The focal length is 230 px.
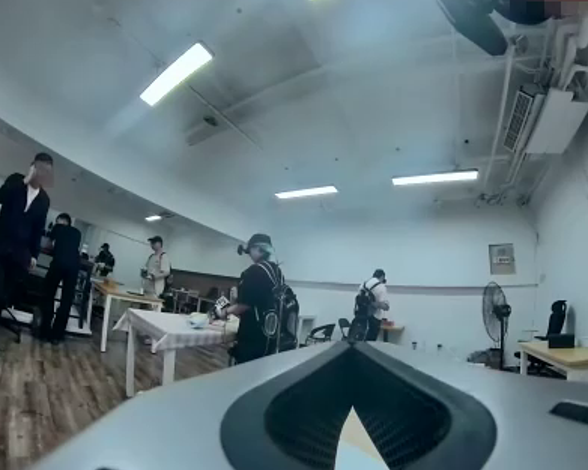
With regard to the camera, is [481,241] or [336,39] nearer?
[336,39]

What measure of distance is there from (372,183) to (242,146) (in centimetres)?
253.1

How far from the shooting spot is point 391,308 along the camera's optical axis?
3938 mm

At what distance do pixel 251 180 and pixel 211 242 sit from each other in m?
3.062

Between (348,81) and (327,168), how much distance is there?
1.921 m

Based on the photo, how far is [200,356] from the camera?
11.081ft

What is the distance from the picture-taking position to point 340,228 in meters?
4.998

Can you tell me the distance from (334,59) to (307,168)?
2.218 m

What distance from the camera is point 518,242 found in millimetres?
2770

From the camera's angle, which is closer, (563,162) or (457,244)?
(563,162)

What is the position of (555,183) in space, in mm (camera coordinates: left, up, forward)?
(-3683, 750, 1834)

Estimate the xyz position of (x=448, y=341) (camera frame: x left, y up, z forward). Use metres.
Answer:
(-2.633, -1.972, 3.180)

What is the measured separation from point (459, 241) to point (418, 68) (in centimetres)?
310.5

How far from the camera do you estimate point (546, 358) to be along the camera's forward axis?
2.607 ft

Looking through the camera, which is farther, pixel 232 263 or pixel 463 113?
pixel 232 263

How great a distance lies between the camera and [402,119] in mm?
2615

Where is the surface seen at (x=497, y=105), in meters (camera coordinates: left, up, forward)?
(-2.425, 1.668, 1.834)

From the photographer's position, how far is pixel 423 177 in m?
2.768

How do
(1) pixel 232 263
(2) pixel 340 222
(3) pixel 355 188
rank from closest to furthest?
(3) pixel 355 188 < (2) pixel 340 222 < (1) pixel 232 263

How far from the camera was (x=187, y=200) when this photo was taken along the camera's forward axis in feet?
13.736

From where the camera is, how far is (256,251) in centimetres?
184.1

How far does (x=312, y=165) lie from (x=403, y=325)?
11.415ft

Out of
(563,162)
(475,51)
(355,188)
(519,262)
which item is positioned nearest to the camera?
(475,51)
